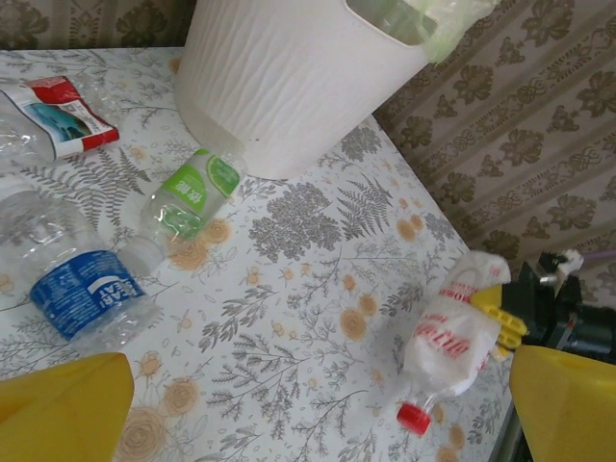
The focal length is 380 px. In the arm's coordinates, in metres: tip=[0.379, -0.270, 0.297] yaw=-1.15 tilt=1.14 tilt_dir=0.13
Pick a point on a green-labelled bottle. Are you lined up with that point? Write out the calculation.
Green-labelled bottle: at (193, 192)
Where the gripper would land if lowered vertically: (126, 450)
Offset right in the image: about -0.004 m
Offset up in the image: about 0.211 m
Image right, in the arm's axes = (cos(yaw), sin(yaw)) = (cos(-1.15), sin(-1.15)) = (0.408, -0.913)
Image up, in the arm's axes = (-sin(yaw), cos(yaw)) = (0.913, 0.408)
Move = offset right * image right + offset up * image up = -0.004 * (0.408, -0.913) + 0.211 * (0.913, 0.408) = (0.191, 0.090) m
Target = tip + move = (0.379, -0.270) + (0.191, 0.090) = (0.570, -0.180) m
Length of the move = sqrt(0.191^2 + 0.090^2) = 0.211 m
Lined up (within 0.02 m)? 0.211 >= 0.02, so no
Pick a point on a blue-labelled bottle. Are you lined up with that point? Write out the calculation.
Blue-labelled bottle: at (85, 294)
Where the gripper would land if lowered vertically: (126, 450)
Offset right in the image: about -0.062 m
Offset up in the image: about 0.092 m
Image right, in the arm's axes = (cos(yaw), sin(yaw)) = (cos(-1.15), sin(-1.15)) = (0.408, -0.913)
Image up, in the arm's axes = (-sin(yaw), cos(yaw)) = (0.913, 0.408)
Move = offset right * image right + offset up * image up = -0.062 * (0.408, -0.913) + 0.092 * (0.913, 0.408) = (0.059, 0.094) m
Target = tip + move = (0.379, -0.270) + (0.059, 0.094) = (0.438, -0.176) m
Length of the move = sqrt(0.059^2 + 0.094^2) = 0.111 m
Lined up (within 0.02 m)? 0.111 >= 0.02, so no
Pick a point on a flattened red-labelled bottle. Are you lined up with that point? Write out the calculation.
Flattened red-labelled bottle: at (48, 110)
Where the gripper would land if lowered vertically: (126, 450)
Offset right in the image: about -0.143 m
Offset up in the image: about 0.259 m
Image right, in the arm's axes = (cos(yaw), sin(yaw)) = (cos(-1.15), sin(-1.15)) = (0.408, -0.913)
Image up, in the arm's axes = (-sin(yaw), cos(yaw)) = (0.913, 0.408)
Move = offset right * image right + offset up * image up = -0.143 * (0.408, -0.913) + 0.259 * (0.913, 0.408) = (0.178, 0.236) m
Target = tip + move = (0.379, -0.270) + (0.178, 0.236) = (0.557, -0.034) m
Length of the move = sqrt(0.178^2 + 0.236^2) = 0.296 m
Lined up (within 0.02 m)? 0.296 >= 0.02, so no
